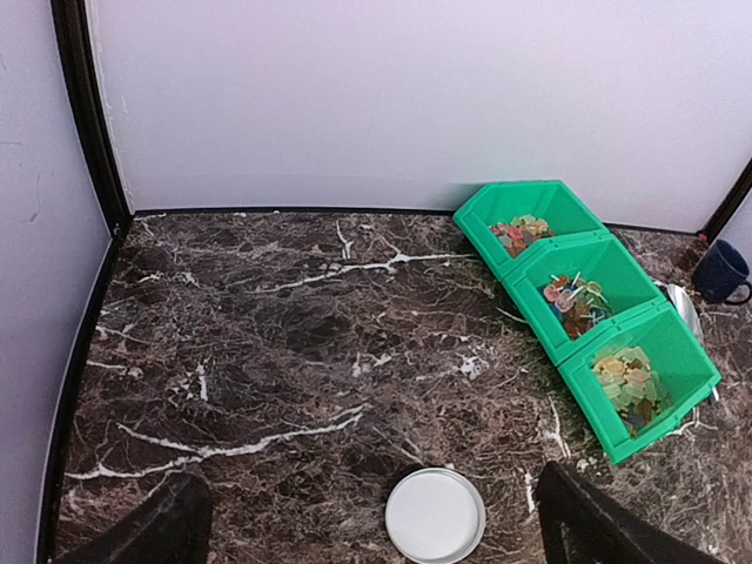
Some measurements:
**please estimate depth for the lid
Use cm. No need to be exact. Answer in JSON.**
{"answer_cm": 30}

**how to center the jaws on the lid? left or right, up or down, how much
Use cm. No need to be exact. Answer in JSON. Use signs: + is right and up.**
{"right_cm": 5, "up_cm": -21}

